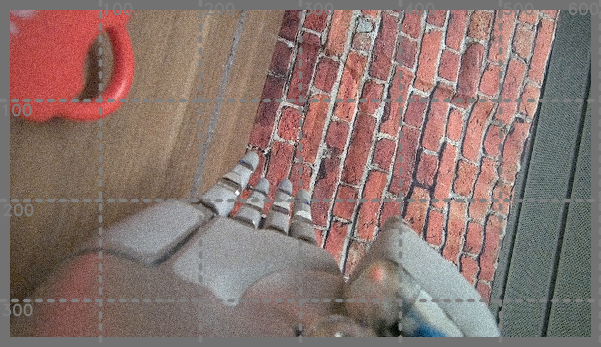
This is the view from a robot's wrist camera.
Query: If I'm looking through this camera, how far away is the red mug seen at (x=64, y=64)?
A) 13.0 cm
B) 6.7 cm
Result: B
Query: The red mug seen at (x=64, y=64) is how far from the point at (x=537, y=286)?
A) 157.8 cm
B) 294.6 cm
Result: A
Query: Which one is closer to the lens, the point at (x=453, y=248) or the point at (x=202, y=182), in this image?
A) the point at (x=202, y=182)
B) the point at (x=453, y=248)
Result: A
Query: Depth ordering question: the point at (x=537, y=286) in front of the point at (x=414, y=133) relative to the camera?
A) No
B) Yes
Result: A
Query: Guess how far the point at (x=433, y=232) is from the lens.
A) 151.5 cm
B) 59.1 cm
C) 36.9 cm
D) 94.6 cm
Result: B
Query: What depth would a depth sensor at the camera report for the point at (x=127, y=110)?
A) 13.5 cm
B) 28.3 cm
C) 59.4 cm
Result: A
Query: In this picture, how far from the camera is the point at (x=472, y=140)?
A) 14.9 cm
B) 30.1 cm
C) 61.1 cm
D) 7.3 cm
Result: C
